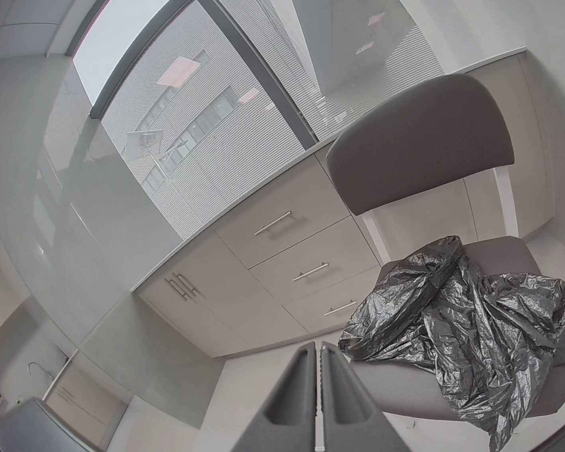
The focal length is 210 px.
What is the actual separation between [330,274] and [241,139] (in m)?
0.814

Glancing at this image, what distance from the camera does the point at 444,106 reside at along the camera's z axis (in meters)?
0.270

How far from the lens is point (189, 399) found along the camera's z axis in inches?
37.16

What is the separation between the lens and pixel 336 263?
2.320ft

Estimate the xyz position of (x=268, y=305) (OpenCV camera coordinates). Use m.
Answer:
(-0.068, 0.348, 0.873)

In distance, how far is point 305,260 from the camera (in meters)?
0.727

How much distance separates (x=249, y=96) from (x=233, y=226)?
26.56 inches

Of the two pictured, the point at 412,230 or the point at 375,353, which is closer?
the point at 375,353

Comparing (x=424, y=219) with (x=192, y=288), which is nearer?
(x=424, y=219)

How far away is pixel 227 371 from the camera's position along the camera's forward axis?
46.58 inches

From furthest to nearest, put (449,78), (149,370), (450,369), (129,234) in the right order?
(129,234) → (149,370) → (449,78) → (450,369)

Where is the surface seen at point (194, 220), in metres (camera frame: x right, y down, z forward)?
(-0.602, -0.040, 1.381)

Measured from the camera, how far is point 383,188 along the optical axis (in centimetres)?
41.7

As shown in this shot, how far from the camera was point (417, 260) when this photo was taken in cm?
40.0

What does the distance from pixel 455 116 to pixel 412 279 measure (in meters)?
0.342

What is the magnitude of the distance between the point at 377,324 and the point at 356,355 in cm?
7.3

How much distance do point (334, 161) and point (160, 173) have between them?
1271mm

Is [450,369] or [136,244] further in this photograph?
[136,244]

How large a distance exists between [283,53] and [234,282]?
3.560 feet

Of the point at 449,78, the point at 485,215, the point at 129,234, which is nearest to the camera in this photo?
the point at 449,78

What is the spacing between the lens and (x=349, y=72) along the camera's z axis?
819mm

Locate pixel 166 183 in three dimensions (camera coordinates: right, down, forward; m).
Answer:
(-0.781, -0.285, 1.308)

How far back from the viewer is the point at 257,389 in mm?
920
